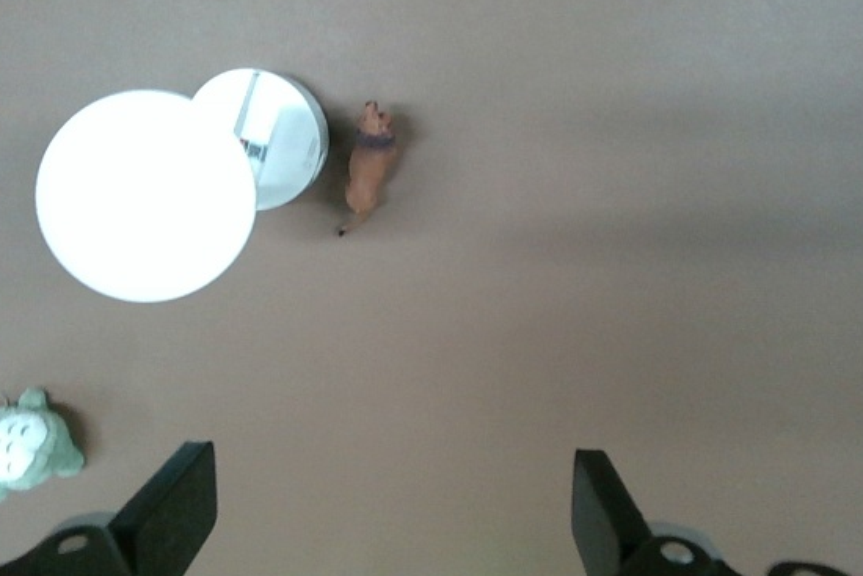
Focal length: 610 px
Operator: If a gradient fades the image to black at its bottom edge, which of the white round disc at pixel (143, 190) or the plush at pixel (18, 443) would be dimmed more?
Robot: the plush
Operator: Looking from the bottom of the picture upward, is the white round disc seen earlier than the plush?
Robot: no
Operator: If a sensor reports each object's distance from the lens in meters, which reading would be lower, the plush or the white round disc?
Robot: the white round disc
